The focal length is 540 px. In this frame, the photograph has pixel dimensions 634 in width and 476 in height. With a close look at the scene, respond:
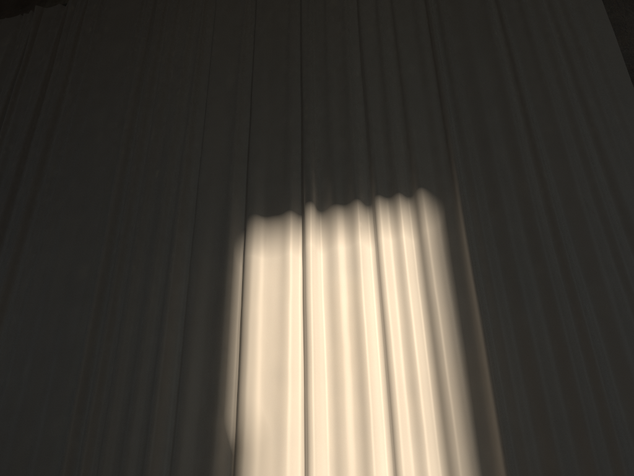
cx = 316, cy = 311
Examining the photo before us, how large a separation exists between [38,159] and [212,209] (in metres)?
2.50

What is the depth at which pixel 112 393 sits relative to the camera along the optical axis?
4.77 m

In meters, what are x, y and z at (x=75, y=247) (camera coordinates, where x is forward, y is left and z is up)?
(5.65, 2.51, 0.66)

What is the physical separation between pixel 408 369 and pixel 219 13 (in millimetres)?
5135

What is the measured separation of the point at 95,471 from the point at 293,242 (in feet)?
8.52

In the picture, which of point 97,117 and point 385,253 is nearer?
point 385,253

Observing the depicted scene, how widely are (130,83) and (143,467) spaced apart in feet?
15.3

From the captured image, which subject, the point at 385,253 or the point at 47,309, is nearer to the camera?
the point at 385,253

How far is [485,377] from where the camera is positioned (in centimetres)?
402

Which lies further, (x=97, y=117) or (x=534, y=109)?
(x=97, y=117)

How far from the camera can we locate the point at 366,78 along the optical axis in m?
5.57

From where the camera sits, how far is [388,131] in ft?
17.2

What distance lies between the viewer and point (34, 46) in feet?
24.2

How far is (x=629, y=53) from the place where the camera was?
5.13 metres

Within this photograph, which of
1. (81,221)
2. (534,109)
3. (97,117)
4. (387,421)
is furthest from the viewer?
(97,117)

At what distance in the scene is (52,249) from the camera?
572 centimetres

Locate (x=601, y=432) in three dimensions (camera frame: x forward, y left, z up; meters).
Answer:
(3.70, -1.93, -0.82)

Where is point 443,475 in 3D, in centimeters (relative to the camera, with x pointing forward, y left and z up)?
(387, -90, -117)

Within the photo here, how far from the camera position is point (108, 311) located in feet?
16.9

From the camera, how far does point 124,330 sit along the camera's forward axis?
5.02 metres

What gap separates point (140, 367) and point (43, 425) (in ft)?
3.34

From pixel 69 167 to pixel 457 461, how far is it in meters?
5.23

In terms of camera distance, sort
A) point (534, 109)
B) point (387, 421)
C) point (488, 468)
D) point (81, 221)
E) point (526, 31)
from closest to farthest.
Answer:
point (488, 468) → point (387, 421) → point (534, 109) → point (526, 31) → point (81, 221)
